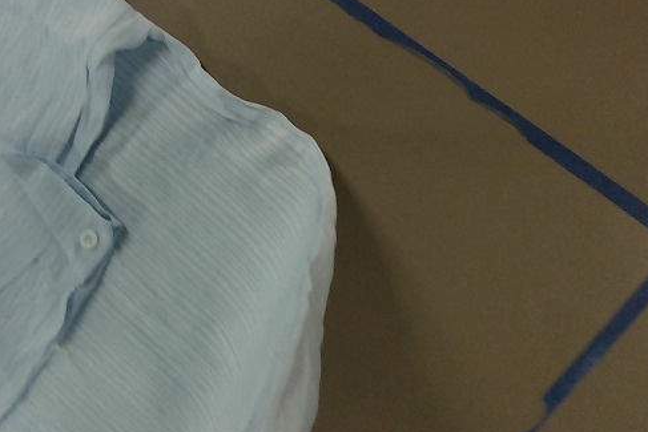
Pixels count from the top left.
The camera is 39 cm above the table.
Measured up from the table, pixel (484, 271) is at 0 cm.
